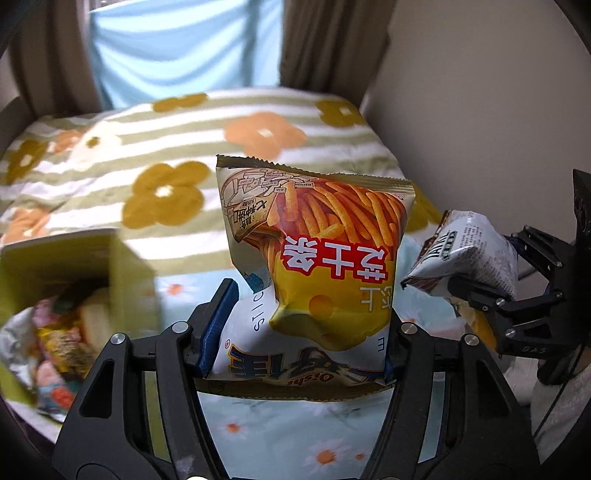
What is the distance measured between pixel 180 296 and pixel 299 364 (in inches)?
11.10

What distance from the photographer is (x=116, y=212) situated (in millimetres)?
520

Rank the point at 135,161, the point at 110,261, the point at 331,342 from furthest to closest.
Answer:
the point at 135,161 > the point at 110,261 > the point at 331,342

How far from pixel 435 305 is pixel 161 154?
864mm

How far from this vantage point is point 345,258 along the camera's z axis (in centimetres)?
6.7

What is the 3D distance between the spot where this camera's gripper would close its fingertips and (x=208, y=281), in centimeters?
22.4

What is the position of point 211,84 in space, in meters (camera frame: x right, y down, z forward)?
(-0.490, -0.824, 1.076)

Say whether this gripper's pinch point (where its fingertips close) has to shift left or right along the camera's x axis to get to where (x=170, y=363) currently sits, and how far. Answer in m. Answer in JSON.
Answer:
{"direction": "left", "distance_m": 0.037}

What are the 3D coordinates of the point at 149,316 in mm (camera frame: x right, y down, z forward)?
(-171, 108, 211)

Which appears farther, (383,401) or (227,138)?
(227,138)

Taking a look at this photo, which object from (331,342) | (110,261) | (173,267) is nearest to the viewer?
(331,342)

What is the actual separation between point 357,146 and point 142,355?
884 millimetres

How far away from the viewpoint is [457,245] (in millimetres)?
133

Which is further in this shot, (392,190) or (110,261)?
(110,261)

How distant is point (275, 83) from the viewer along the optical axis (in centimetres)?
107.4

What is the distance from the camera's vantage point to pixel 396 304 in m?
0.323

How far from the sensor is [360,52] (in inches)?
35.43

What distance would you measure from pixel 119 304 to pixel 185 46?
130.4 cm

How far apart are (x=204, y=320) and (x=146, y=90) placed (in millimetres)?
1464

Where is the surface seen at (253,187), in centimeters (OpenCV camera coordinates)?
(-1.8, -1.6, 9.4)

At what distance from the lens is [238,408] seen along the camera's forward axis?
0.208 m

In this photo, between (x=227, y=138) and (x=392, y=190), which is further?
(x=227, y=138)

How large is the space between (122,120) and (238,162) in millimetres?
1031

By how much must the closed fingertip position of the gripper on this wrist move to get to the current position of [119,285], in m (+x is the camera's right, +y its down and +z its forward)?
(-0.162, 0.021, 0.027)

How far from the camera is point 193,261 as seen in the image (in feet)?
1.601

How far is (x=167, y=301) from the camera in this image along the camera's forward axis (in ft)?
0.893

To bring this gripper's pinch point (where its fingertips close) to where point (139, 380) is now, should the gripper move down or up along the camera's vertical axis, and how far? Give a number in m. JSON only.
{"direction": "down", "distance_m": 0.020}
